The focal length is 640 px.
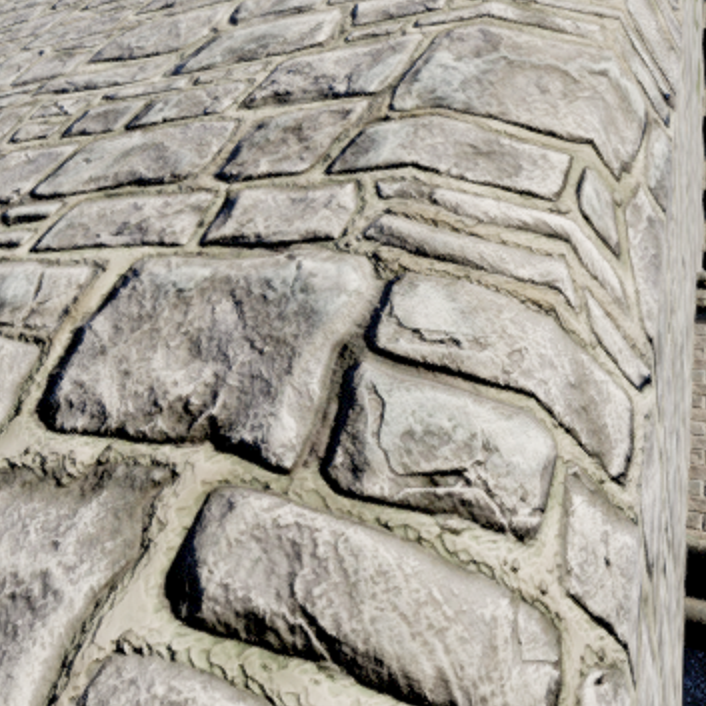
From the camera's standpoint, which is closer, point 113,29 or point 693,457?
point 113,29

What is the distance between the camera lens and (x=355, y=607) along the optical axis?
1.11 metres

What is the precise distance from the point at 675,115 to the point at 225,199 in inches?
71.1

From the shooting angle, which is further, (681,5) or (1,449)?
(681,5)

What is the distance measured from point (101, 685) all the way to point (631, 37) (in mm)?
2496

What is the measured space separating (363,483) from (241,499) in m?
0.22

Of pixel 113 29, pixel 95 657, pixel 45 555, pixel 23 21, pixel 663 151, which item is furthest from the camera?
pixel 23 21

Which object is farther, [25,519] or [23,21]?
[23,21]

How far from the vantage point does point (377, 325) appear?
1.42 metres

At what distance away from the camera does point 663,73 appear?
2.40 meters

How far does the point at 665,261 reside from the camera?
6.87 feet

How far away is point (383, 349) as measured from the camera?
1.39 m

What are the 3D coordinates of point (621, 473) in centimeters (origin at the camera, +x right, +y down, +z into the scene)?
(63, 27, 151)

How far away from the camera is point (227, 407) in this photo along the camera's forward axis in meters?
1.37

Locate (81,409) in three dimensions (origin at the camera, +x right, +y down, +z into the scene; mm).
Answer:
(-624, 118, 1542)

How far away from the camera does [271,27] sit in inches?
115

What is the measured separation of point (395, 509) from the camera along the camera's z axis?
1198mm

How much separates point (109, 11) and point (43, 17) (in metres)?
1.06

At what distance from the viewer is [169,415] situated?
4.66ft

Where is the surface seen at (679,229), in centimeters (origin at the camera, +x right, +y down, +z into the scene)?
(151, -58, 283)

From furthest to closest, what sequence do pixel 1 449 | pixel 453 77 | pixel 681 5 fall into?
pixel 681 5
pixel 453 77
pixel 1 449

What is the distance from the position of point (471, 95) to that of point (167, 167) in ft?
3.62

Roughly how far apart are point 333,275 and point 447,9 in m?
1.47
